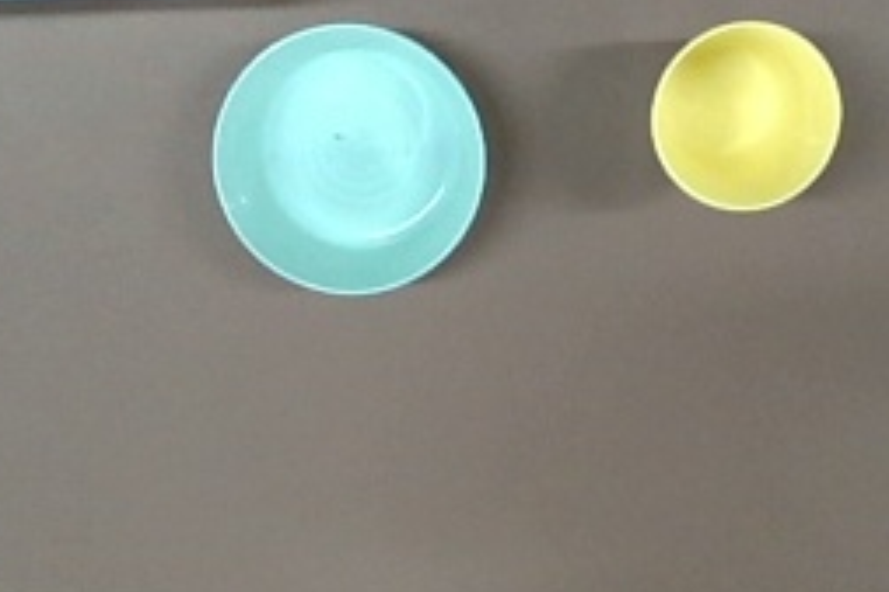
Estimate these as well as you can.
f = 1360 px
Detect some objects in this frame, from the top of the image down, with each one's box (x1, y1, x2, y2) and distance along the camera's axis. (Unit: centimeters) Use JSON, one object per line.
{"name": "yellow cup", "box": [651, 21, 844, 214], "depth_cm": 61.1}
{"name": "teal bowl", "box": [214, 25, 486, 298], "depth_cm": 63.5}

